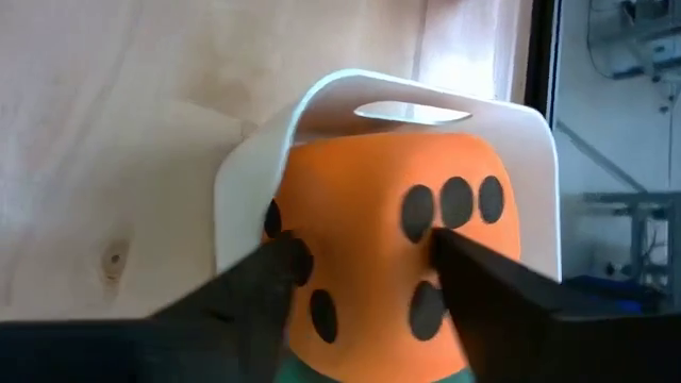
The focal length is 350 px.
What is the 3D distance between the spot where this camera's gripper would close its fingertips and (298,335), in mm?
37

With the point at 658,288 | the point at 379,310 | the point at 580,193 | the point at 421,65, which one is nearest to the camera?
the point at 379,310

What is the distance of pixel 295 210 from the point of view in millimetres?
106

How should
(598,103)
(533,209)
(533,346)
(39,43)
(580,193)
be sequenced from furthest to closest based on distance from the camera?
(598,103)
(580,193)
(533,209)
(39,43)
(533,346)

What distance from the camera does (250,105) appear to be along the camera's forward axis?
0.159 m

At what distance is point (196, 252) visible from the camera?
0.471 ft

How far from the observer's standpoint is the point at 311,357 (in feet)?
0.355

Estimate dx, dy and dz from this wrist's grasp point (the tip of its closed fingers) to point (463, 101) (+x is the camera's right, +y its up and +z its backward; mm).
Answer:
(36, 52, -21)

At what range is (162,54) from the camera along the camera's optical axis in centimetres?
13.8

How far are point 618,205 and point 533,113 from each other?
3262 mm

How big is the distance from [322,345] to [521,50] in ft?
1.038

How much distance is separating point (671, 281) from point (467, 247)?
2915mm

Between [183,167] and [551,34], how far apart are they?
330 mm

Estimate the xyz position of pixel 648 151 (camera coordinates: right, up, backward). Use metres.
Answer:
(2.953, 0.364, -3.266)

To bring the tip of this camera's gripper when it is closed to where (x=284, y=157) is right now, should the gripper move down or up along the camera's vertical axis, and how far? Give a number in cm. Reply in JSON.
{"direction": "up", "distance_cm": 2.7}

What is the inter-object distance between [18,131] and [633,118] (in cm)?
415.8

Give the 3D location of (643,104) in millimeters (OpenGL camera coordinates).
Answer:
(2876, 803, -3236)

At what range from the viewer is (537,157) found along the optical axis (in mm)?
153

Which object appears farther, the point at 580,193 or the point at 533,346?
the point at 580,193

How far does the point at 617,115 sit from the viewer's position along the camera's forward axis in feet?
9.599

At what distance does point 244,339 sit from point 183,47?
12.6 cm

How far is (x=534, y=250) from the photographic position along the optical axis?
16.3 cm

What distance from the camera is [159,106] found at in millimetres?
137

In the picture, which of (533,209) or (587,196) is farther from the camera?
(587,196)

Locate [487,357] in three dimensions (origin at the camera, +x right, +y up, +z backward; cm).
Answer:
(3.3, -3.7, -7.6)

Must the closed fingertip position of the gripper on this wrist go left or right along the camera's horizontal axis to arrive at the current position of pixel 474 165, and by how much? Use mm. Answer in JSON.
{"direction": "right", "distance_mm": 33}
